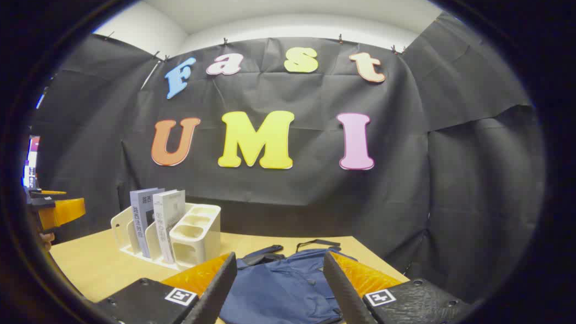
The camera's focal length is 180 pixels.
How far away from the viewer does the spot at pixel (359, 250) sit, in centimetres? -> 60.9 cm from the camera.
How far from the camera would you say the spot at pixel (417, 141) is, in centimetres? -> The depth is 72.8 cm.
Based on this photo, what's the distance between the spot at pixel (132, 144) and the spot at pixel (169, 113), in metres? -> Straight line: 0.343 m.
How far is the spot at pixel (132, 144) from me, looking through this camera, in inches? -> 32.7 in from the camera.
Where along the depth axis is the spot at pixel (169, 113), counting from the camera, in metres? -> About 0.876 m.
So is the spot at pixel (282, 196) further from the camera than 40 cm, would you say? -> Yes
